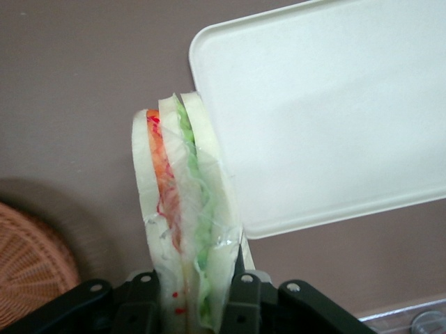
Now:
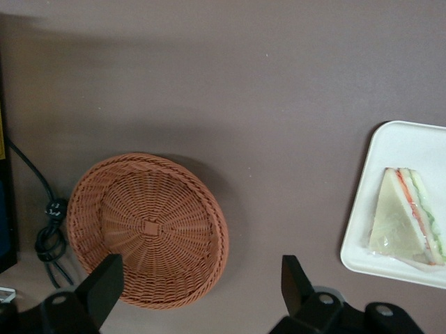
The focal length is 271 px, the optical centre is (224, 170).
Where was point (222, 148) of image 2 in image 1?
[28, 153]
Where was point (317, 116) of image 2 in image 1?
[117, 66]
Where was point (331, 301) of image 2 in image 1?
on the gripper
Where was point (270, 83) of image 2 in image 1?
[43, 50]
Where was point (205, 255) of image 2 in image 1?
hidden
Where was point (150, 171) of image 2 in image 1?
out of view
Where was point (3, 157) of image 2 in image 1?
out of view
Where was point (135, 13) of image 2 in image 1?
out of view
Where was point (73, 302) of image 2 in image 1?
on the gripper
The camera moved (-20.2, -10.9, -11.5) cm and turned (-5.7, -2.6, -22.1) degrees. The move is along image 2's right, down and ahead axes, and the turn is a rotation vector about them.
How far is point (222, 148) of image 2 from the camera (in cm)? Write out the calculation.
In image 1: (28, 153)
Lens distortion: small
Corrected for the turn = (28, 153) rotated by (5.7, 2.6, 22.1) degrees = (67, 57)
Disparity in x = 67 - 222 = -155 px
Pixels from centre = 67 - 224 = -157 px
Depth = (focal length × move right - pixels from centre × move ahead) / disparity = (271 × (-20.2) - (-157) × (-11.5)) / (-155) = (-5474.2 - 1805.5) / (-155) = -7279.7 / (-155) = 47.0 cm
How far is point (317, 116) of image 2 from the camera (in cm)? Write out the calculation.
In image 1: (117, 66)
Lens distortion: small
Corrected for the turn = (117, 66) rotated by (5.7, 2.6, 22.1) degrees = (179, 4)
Disparity in x = 179 - 317 = -138 px
Pixels from centre = 179 - 224 = -45 px
Depth = (focal length × move right - pixels from centre × move ahead) / disparity = (271 × (-20.2) - (-45) × (-11.5)) / (-138) = (-5474.2 - 517.5) / (-138) = -5991.7 / (-138) = 43.4 cm
